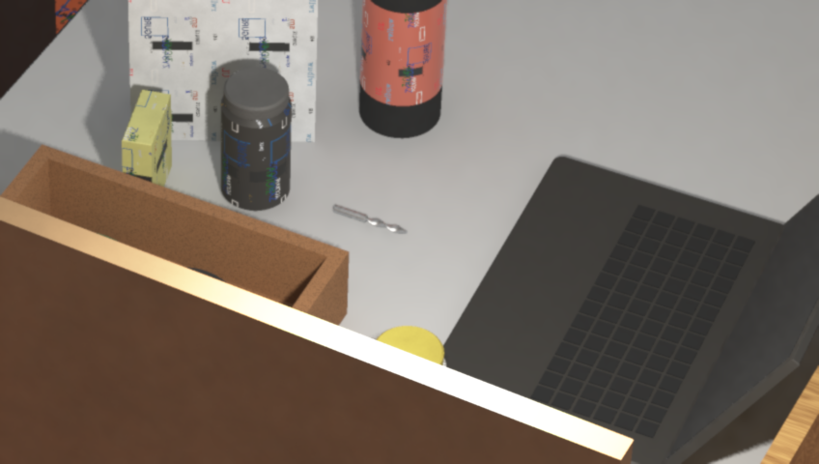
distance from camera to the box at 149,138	3.3 metres
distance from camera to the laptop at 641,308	3.2 metres
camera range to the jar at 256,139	3.3 metres
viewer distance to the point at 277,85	3.3 metres
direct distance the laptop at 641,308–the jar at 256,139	0.4 metres
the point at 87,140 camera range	3.4 metres
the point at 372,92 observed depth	3.4 metres
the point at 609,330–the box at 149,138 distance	0.4 metres
